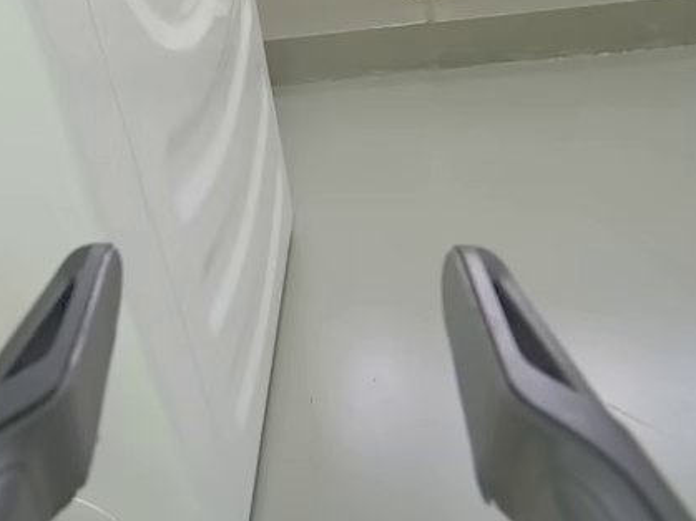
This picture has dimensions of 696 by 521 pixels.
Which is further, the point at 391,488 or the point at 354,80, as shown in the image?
the point at 354,80

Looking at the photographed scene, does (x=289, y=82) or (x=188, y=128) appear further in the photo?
(x=289, y=82)

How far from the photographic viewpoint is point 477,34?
3.555ft

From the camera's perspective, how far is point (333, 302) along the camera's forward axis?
785mm

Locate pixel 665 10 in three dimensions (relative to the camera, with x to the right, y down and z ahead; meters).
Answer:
(0.405, -0.323, 1.066)

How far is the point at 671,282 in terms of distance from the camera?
76.3 centimetres

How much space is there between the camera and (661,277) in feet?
2.517

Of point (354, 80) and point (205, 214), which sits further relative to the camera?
point (354, 80)

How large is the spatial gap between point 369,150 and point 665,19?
1.421 feet

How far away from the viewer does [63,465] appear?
0.082 meters

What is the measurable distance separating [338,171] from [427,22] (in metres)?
0.273

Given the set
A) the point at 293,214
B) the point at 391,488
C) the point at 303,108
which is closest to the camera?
the point at 391,488

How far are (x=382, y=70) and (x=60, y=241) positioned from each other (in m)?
0.824

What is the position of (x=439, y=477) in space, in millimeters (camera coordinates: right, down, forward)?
(62, 153, 629)

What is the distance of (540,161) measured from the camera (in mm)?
929

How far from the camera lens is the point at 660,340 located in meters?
0.712

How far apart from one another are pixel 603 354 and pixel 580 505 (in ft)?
2.156

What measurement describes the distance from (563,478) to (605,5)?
3.576ft

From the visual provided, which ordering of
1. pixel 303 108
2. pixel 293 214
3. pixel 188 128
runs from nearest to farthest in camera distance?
1. pixel 188 128
2. pixel 293 214
3. pixel 303 108

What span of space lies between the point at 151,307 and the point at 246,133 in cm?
26.6

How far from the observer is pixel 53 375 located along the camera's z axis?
0.256ft

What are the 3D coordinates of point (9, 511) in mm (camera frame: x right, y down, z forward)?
(-29, 21, 70)

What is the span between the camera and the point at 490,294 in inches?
3.81
